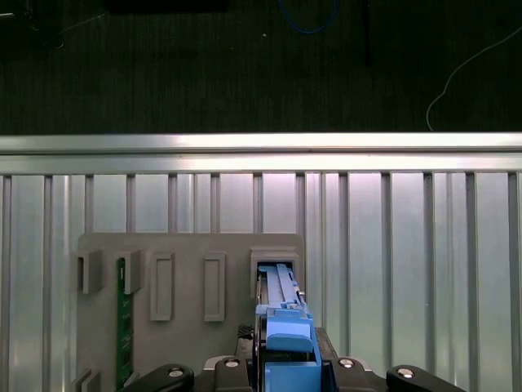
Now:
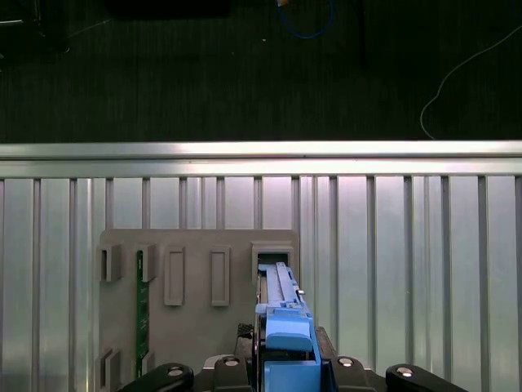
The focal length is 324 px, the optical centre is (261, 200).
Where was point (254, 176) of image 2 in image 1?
[254, 173]
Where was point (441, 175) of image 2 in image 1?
[466, 172]
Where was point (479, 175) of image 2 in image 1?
[509, 172]
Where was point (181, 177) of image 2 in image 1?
[170, 174]
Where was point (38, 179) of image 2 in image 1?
[9, 176]
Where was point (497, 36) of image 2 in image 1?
[507, 30]
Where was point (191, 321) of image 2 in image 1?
[181, 338]
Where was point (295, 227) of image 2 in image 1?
[300, 230]
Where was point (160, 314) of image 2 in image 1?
[145, 331]
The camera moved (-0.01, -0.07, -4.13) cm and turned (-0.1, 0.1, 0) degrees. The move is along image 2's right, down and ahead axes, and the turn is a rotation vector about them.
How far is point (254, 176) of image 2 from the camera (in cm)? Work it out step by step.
Same point in image 1: (254, 173)
Lens distortion: small
Without the rotation = (254, 173) rotated by (0.1, -0.1, 0) degrees = (253, 172)
Disparity in y = 172 - 176 = -4 px, too small to triangulate
Depth ≈ 34.2 cm
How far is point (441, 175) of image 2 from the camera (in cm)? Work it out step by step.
Same point in image 1: (466, 172)
Lens distortion: small
Without the rotation = (466, 172) rotated by (0.1, -0.1, 0) degrees = (465, 171)
Disparity in x = 465 - 441 = 24 px
Pixels from centre = 465 - 261 = 204 px
Depth = (focal length * move right - pixels from centre * move ahead) / disparity = (324 * (-0.01) - 204 * (-4.13)) / 24 = (-3.24 - (-842.52)) / 24 = 839.28 / 24 = 35.0 cm
